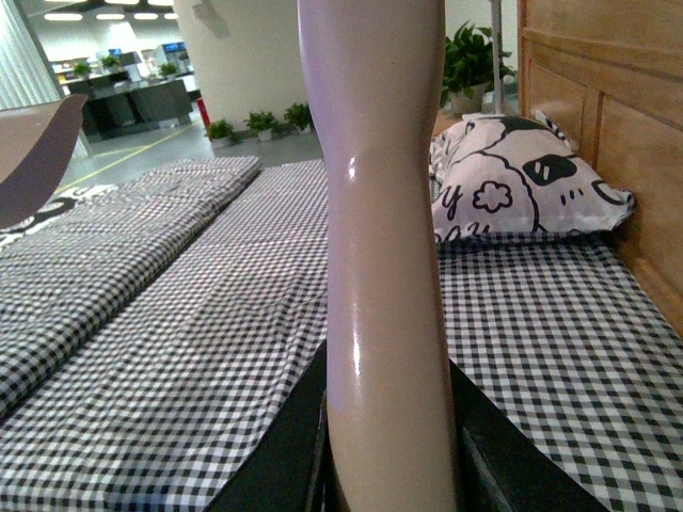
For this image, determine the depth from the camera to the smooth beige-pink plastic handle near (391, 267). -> 8.3 cm
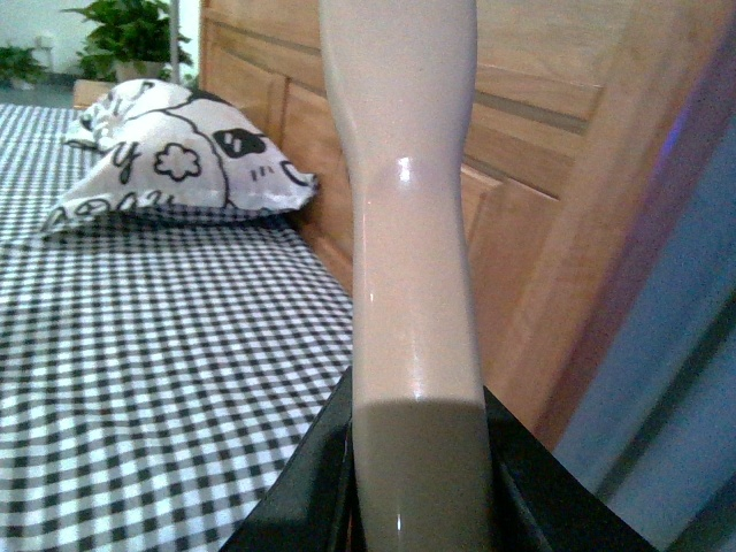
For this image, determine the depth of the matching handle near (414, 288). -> 8.2 cm
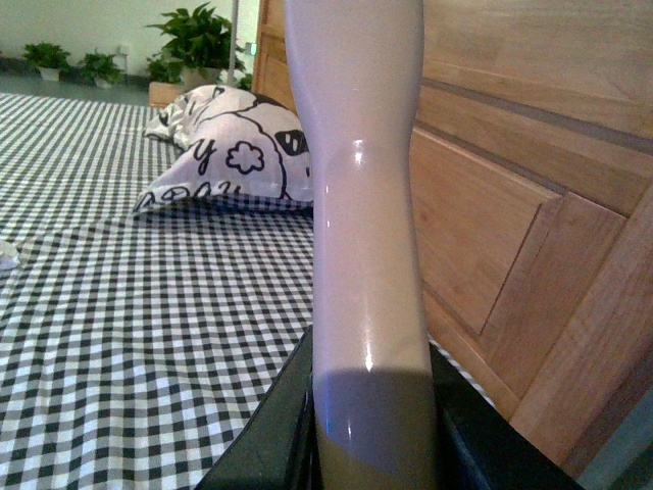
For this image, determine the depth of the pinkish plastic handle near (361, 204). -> 8.7 cm
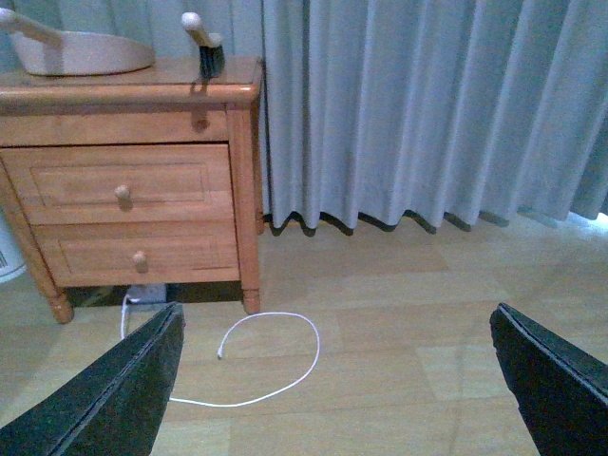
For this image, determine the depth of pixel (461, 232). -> 112.5 cm
